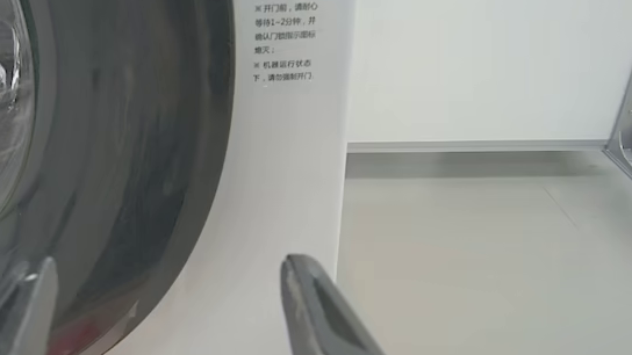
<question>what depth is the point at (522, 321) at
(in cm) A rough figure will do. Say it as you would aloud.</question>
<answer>seventy-eight centimetres</answer>
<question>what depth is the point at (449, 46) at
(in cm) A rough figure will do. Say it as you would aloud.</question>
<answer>ninety-six centimetres</answer>
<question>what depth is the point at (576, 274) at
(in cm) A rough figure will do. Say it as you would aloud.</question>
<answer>eighty-seven centimetres</answer>
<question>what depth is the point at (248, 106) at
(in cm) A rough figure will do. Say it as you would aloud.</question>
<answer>thirty centimetres</answer>
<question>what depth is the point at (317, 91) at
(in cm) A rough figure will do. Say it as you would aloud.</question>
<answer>thirty-one centimetres</answer>
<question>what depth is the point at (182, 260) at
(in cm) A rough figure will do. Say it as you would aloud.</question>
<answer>twenty-nine centimetres</answer>
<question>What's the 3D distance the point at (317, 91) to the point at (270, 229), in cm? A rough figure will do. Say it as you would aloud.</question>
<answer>nine centimetres</answer>
